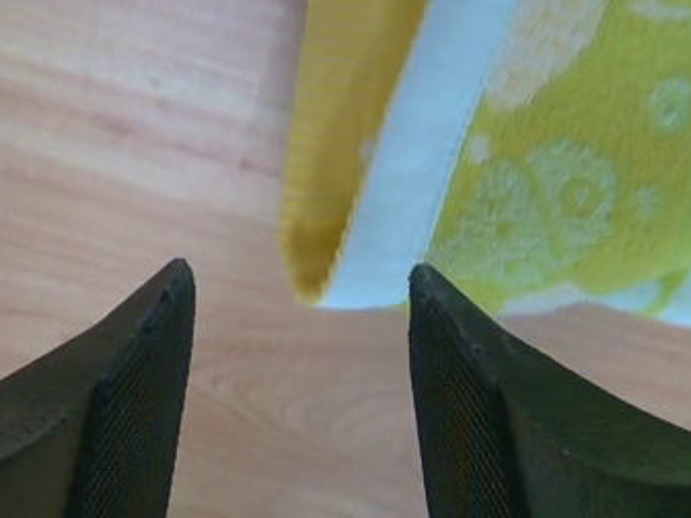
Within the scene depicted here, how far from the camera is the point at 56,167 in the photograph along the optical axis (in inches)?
9.14

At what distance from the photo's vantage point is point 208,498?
0.990ft

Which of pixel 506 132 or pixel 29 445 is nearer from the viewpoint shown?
pixel 29 445

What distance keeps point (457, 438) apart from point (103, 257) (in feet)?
0.559

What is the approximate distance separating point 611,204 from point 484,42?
0.166ft

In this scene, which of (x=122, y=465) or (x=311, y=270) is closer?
(x=122, y=465)

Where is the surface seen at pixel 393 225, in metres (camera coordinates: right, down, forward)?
(0.011, -0.008, 0.182)

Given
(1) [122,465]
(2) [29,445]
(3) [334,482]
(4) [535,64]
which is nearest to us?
(2) [29,445]

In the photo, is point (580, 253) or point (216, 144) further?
point (216, 144)

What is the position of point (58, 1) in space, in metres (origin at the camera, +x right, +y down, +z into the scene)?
(-0.077, -0.069, 0.206)

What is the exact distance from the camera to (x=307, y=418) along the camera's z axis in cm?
27.9

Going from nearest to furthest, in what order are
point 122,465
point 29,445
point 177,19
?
1. point 29,445
2. point 122,465
3. point 177,19

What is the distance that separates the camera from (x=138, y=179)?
0.233m

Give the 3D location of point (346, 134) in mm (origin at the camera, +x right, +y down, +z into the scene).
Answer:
(0, -31, 197)

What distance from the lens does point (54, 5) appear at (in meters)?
0.206

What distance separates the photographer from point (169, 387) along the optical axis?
0.403 feet

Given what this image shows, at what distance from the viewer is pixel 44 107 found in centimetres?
22.2

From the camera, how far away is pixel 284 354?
0.870ft

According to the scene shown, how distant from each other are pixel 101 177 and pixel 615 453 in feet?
0.628

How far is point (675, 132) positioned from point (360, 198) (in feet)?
0.259

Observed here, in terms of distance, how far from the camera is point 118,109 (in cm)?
22.2

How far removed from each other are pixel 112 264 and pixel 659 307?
16.0 cm

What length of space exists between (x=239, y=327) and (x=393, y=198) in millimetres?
98
